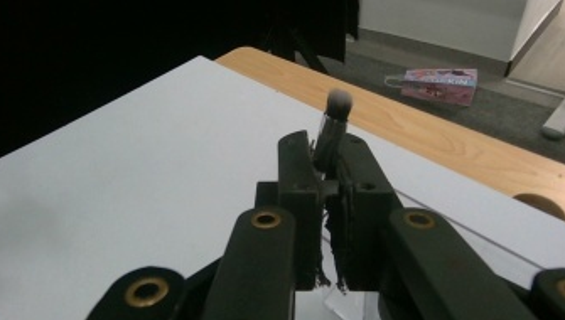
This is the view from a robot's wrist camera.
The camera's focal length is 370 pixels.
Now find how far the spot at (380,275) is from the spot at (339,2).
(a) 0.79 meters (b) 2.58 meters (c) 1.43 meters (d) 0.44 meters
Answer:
(c)
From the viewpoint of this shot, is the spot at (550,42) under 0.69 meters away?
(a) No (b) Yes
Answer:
(a)
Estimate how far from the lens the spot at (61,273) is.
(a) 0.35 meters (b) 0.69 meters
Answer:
(a)
